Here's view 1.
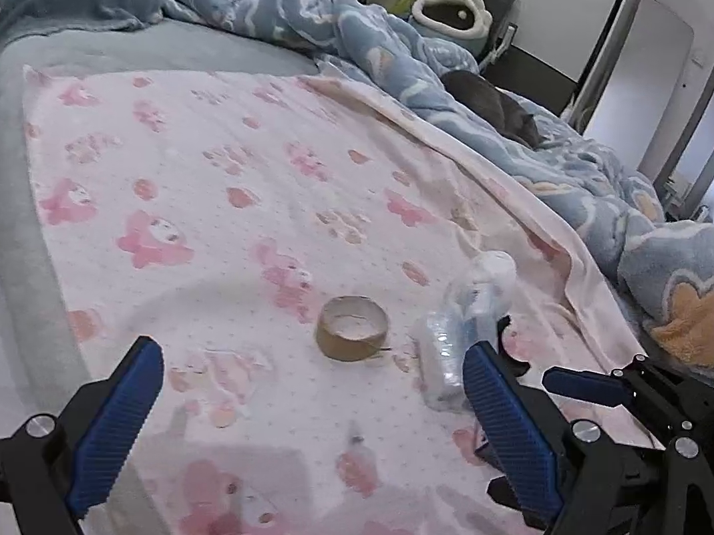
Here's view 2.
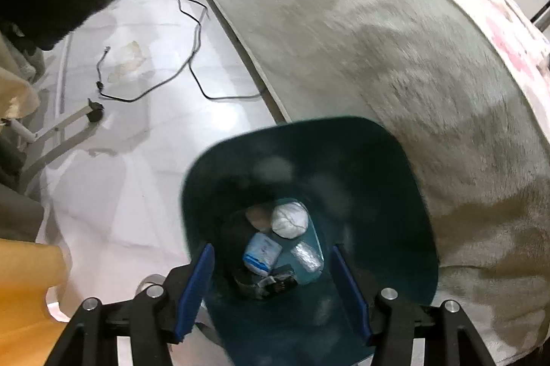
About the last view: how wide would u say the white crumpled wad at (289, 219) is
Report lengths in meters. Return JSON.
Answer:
{"value_m": 0.073}
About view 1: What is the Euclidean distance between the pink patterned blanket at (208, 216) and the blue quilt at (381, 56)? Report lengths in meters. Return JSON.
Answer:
{"value_m": 0.482}
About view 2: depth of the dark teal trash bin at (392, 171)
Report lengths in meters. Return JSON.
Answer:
{"value_m": 0.226}
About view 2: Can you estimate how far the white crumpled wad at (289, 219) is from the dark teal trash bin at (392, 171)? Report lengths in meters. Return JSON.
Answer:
{"value_m": 0.236}
